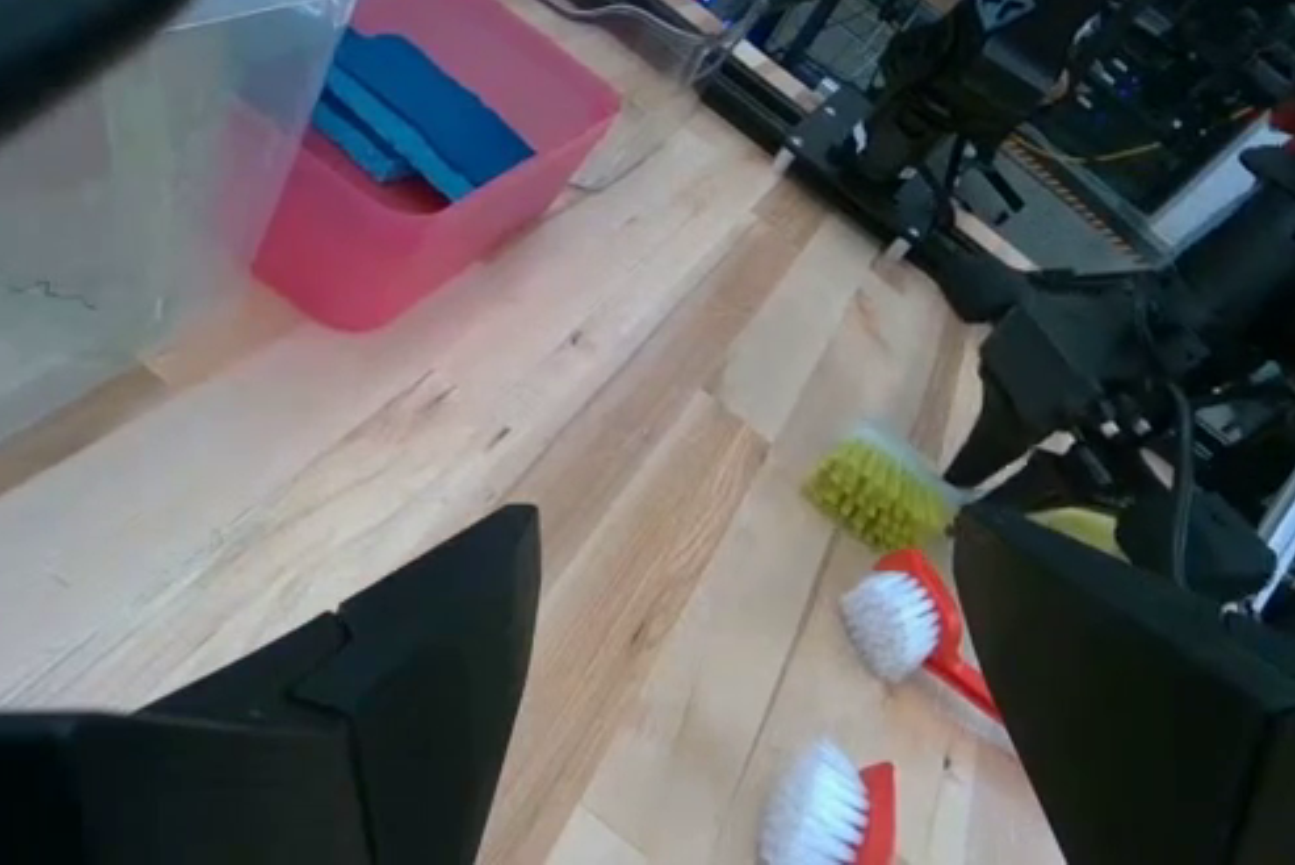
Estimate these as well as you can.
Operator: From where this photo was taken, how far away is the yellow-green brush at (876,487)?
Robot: 0.391 meters
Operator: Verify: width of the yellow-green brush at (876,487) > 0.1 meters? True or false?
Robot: False
